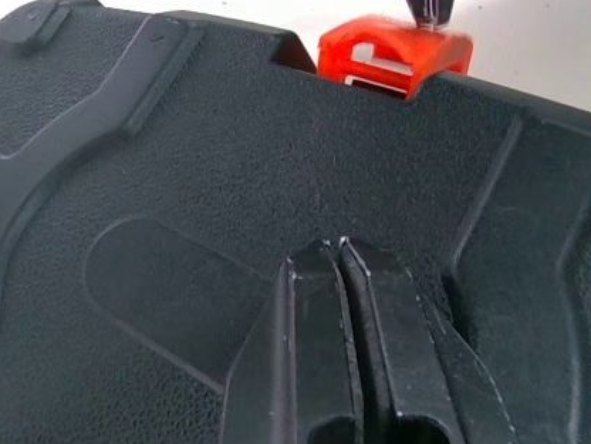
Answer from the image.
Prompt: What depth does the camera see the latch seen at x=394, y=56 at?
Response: ~5.0 in

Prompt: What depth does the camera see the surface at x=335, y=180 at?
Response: ~4.6 in

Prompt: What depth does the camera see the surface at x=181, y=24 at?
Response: ~5.9 in

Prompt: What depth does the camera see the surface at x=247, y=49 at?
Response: ~5.4 in

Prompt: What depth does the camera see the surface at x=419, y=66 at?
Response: ~4.7 in

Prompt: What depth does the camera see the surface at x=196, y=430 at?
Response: ~3.8 in

